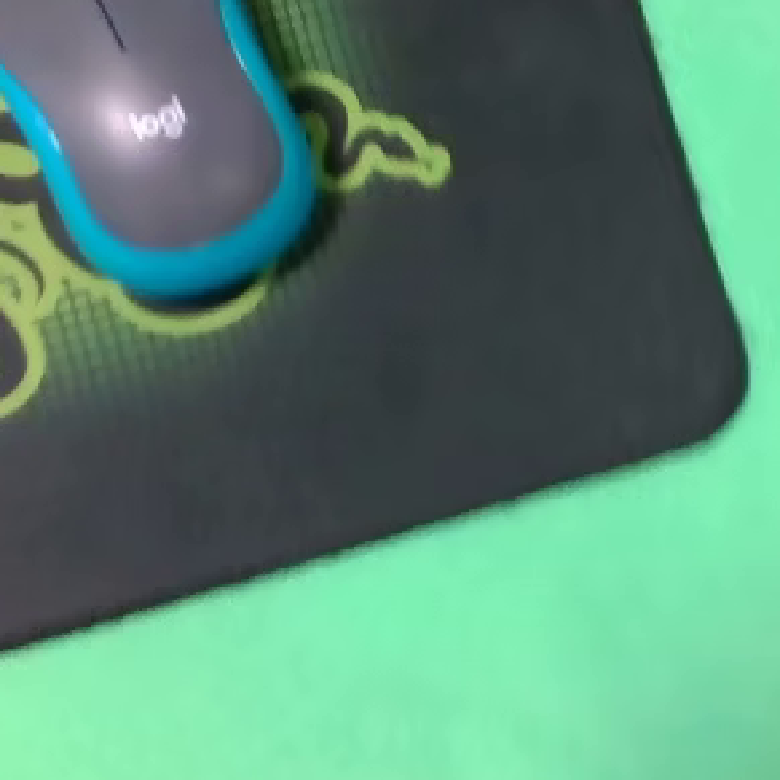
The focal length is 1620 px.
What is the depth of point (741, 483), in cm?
37.0
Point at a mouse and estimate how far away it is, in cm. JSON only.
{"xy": [100, 6], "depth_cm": 33.0}
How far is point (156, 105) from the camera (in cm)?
32.5
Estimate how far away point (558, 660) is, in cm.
36.0
